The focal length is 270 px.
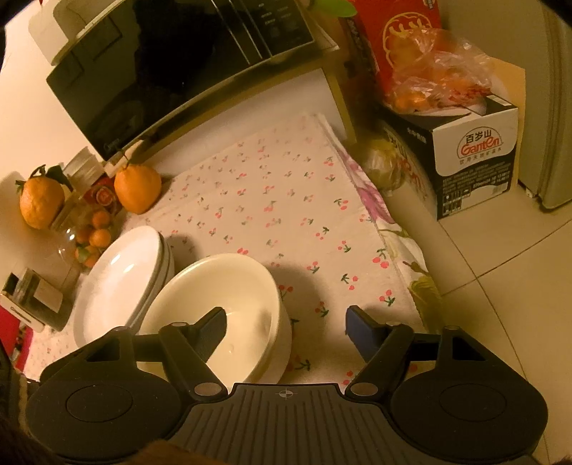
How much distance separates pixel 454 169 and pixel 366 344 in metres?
0.494

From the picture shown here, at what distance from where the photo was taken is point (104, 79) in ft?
0.989

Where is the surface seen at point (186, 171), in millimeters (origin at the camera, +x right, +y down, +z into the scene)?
(-197, -147, 482)

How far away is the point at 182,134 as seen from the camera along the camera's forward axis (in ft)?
1.481

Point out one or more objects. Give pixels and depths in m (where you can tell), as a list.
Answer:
- black microwave (161, 72): 0.321 m
- Ganten box (476, 157): 0.418 m
- glass jar (86, 236)

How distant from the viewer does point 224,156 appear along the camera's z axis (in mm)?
447

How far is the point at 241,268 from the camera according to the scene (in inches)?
6.41

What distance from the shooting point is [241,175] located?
372mm

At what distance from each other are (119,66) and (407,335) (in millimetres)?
496

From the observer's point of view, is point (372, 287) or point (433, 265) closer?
point (372, 287)

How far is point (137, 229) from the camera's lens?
0.299 metres

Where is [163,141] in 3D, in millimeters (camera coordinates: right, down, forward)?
(-243, -207, 455)

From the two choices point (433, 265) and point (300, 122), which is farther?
point (433, 265)

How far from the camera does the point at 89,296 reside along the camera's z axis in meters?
0.286

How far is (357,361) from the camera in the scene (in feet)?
0.497

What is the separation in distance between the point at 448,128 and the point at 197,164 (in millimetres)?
480

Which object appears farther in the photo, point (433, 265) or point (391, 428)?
point (433, 265)

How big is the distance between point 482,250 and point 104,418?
60.5 centimetres
